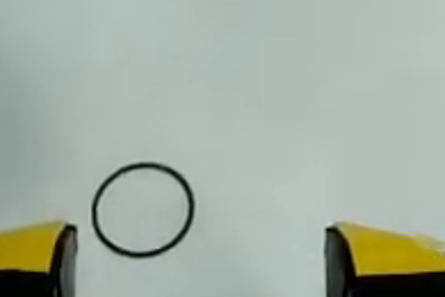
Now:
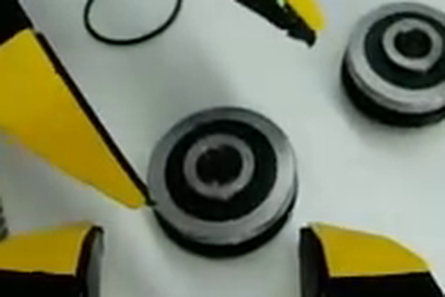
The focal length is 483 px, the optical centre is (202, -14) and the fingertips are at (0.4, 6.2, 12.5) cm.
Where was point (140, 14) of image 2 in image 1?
[152, 222]
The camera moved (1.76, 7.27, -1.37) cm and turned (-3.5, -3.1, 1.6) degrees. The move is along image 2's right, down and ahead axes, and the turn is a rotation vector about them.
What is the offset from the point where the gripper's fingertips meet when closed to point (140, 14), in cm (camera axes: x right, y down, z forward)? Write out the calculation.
In image 1: (152, 222)
Lens distortion: too large to triangulate
Depth by eye ~ 20.0 cm
Right of the camera = (x - centre x) * depth / focal length = (140 - 202) * 20.0 / 483 = -2.6 cm
Down from the camera = (y - centre y) * depth / focal length = (14 - (-14)) * 20.0 / 483 = 1.2 cm
Offset = (right, down, depth) - fingertips = (-2.6, 1.2, 20.0) - (0.4, 6.2, 12.5) = (-3.0, -5.0, 7.5) cm
Between the fingers? no
